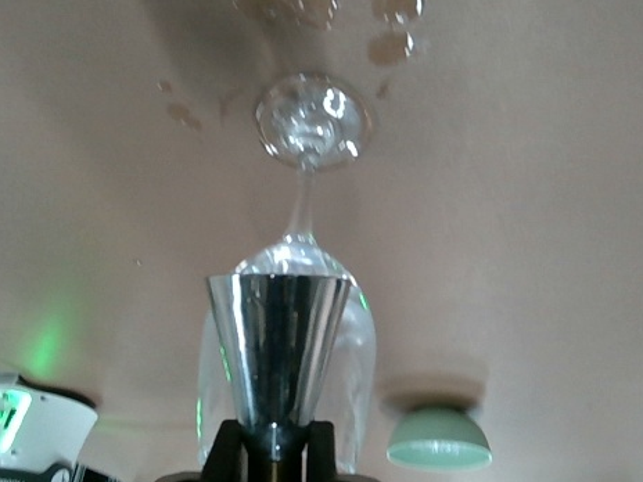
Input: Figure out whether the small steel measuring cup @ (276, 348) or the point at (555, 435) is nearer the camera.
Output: the small steel measuring cup @ (276, 348)
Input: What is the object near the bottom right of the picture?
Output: It is a pale green bowl.
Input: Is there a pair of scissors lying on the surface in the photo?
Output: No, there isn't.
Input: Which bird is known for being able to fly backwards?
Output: The hummingbird is known for being able to fly backwards.
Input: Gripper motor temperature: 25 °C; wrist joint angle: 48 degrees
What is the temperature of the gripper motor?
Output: The gripper motor temperature is 25 °C.
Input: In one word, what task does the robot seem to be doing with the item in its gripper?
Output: Pouring
